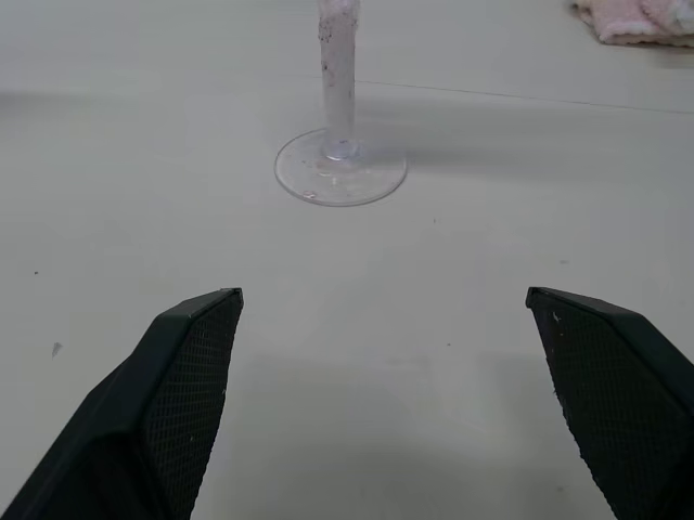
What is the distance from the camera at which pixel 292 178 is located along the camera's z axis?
227mm

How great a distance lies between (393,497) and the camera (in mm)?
118

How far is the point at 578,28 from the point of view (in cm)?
37.0

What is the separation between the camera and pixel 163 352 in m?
0.07

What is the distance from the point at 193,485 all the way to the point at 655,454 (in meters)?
0.07

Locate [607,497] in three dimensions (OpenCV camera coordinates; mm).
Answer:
(46, 41, 73)

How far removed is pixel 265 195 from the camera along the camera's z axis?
220 mm

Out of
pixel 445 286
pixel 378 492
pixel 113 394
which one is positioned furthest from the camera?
pixel 445 286

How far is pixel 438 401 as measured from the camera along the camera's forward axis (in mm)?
140

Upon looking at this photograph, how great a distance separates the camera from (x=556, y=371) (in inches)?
3.56

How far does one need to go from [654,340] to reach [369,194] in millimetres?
162

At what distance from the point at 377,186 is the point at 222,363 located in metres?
0.15

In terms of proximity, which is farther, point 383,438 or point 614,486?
point 383,438

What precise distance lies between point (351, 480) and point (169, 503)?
69 millimetres

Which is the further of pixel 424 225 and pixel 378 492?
pixel 424 225

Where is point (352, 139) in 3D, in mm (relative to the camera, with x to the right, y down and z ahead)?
(6, -67, 234)

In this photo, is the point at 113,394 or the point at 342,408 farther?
the point at 342,408

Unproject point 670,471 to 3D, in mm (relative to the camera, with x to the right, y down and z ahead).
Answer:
(47, 30, 61)

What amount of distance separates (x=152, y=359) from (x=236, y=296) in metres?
0.03

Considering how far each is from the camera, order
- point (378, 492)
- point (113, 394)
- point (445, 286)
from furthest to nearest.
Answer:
point (445, 286)
point (378, 492)
point (113, 394)

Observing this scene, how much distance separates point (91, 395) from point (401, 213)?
0.551 ft

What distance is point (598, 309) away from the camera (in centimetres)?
7.9

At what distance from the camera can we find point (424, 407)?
13.9 centimetres
